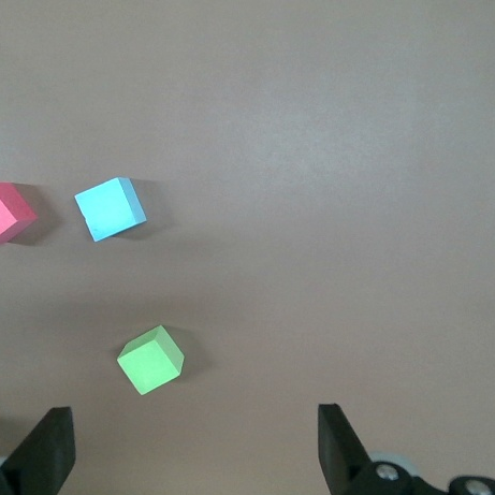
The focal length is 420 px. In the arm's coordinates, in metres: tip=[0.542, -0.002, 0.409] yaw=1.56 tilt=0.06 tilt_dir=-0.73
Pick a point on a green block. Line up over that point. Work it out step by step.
Green block: at (148, 359)
Spot straight below the gripper: (226, 253)
Gap right in the image: about -0.100 m
Gap up in the image: about -0.125 m
Image right, in the arm's axes = (cos(yaw), sin(yaw)) = (cos(1.56), sin(1.56)) = (0.011, 1.000)
Image up, in the arm's axes = (-sin(yaw), cos(yaw)) = (-1.000, 0.011)
Move = gap right * image right + gap up * image up = -0.100 * (0.011, 1.000) + (-0.125) * (-1.000, 0.011) = (0.124, -0.101) m
Target = tip + move = (0.542, -0.002) + (0.124, -0.101) = (0.666, -0.103) m
Length of the move = sqrt(0.124^2 + (-0.101)^2) = 0.160 m
Lined up to begin with (within 0.02 m)? 0.160 >= 0.02, so no
